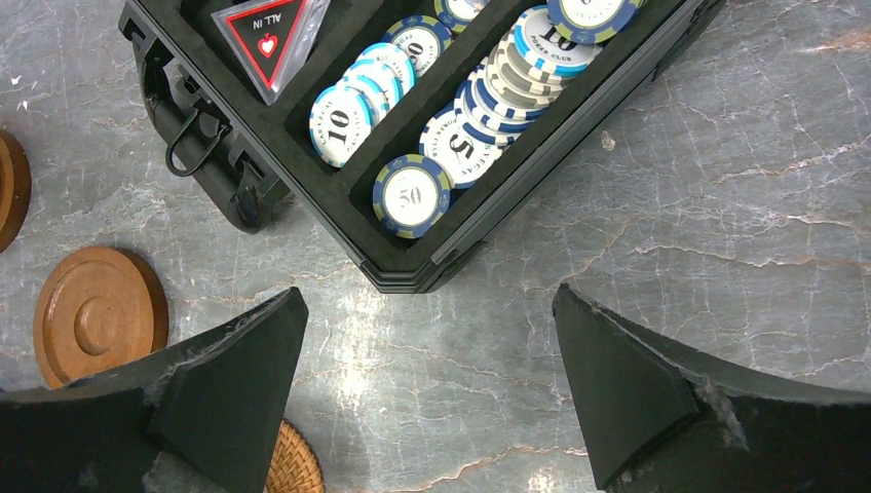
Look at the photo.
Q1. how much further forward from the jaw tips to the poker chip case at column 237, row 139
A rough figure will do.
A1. About 11cm.

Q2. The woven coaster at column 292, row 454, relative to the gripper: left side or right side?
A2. Left.

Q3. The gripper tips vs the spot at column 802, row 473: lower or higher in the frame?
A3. Higher.

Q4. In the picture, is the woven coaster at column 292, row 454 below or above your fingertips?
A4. Below.

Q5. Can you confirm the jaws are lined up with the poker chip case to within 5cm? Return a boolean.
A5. False

